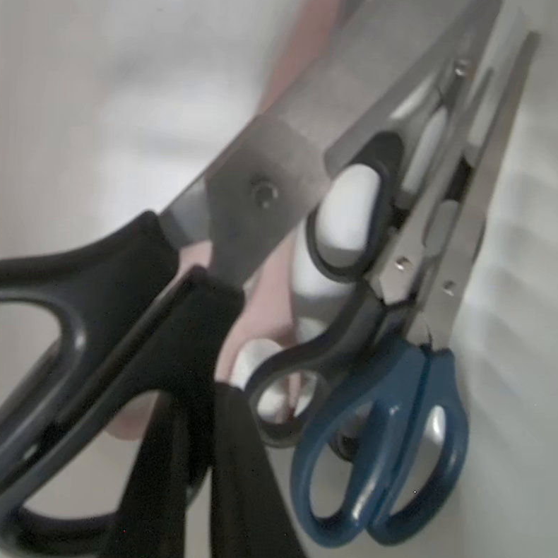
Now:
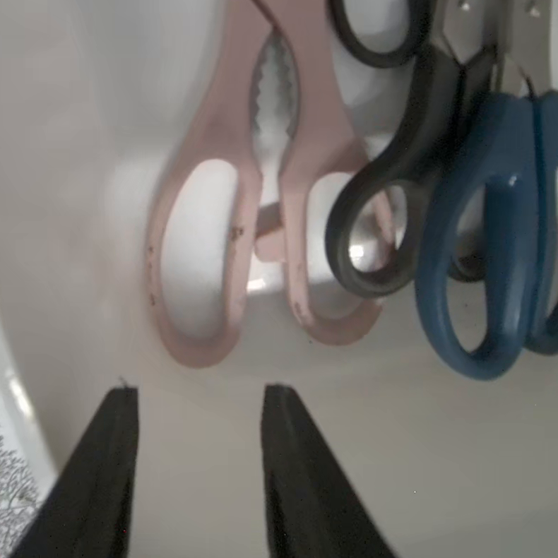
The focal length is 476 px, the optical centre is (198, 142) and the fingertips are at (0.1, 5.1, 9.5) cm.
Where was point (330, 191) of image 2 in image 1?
[260, 352]
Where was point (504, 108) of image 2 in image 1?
[403, 353]
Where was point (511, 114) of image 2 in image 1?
[406, 360]
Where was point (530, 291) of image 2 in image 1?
[380, 492]
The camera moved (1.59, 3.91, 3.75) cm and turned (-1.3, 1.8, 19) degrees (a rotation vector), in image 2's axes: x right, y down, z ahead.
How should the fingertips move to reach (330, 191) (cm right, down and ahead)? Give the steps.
In image 1: (260, 352)
Lens distortion: small, but non-square pixels can throw off triangulation
Estimated depth ≈ 14.5 cm
Right of the camera = (x − centre x) × depth / focal length = (330 − 198) × 14.5 / 476 = 4.0 cm
Down from the camera = (y − centre y) × depth / focal length = (191 − 142) × 14.5 / 476 = 1.5 cm
From the fingertips = (right, down, depth) − fingertips = (4.0, 1.5, 14.5) − (0.1, 5.1, 9.5) = (3.9, -3.6, 5.0) cm
Would closing now pinch that exact spot? no
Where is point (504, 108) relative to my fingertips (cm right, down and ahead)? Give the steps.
In image 1: (403, 353)
Lens distortion: small, but non-square pixels can throw off triangulation
Estimated depth ≈ 11.9 cm
Right of the camera = (x − centre x) × depth / focal length = (504 − 198) × 11.9 / 476 = 7.7 cm
Down from the camera = (y − centre y) × depth / focal length = (108 − 142) × 11.9 / 476 = -0.9 cm
From the fingertips = (right, down, depth) − fingertips = (7.7, -0.9, 11.9) − (0.1, 5.1, 9.5) = (7.6, -6.0, 2.4) cm
Would closing now pinch that exact spot? no
